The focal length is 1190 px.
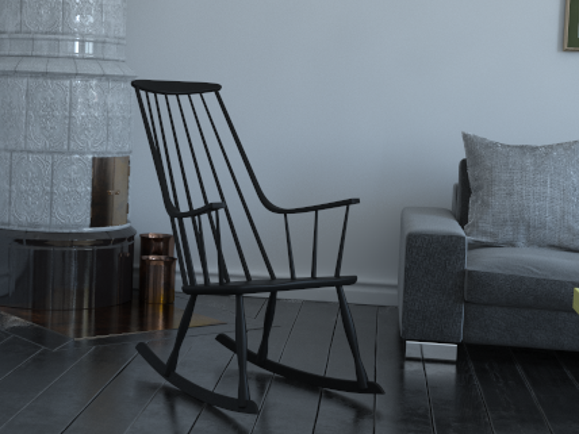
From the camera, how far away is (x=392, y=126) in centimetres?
559

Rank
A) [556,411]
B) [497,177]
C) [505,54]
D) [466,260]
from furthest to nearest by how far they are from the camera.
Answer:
[505,54]
[497,177]
[466,260]
[556,411]

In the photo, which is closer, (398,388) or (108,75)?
(398,388)

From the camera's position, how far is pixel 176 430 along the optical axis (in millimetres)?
3419

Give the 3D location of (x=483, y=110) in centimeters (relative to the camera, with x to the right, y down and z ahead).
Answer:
(89, -49, 555)

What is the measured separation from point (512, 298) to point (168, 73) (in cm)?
208

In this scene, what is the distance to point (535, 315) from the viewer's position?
4.47m

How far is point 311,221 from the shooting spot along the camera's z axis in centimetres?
566

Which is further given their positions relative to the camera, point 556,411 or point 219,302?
point 219,302

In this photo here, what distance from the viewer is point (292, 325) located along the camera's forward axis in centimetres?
508

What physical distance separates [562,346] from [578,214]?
65cm

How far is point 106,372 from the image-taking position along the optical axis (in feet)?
13.3

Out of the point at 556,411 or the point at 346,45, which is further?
the point at 346,45

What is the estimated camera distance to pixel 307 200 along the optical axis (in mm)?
5655

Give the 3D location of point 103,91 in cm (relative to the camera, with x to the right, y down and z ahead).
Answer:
(-81, -55, 511)

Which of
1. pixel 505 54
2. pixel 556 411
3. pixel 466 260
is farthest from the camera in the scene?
pixel 505 54

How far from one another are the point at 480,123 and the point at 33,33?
2.08 meters

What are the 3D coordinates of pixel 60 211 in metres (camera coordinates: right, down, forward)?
(-0.99, -0.02, 5.08)

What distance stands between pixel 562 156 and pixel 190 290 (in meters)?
1.94

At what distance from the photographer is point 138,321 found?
4.95 meters

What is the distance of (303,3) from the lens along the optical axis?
18.2ft

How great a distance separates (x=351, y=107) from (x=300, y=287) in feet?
6.67

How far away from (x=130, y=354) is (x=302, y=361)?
0.63 meters
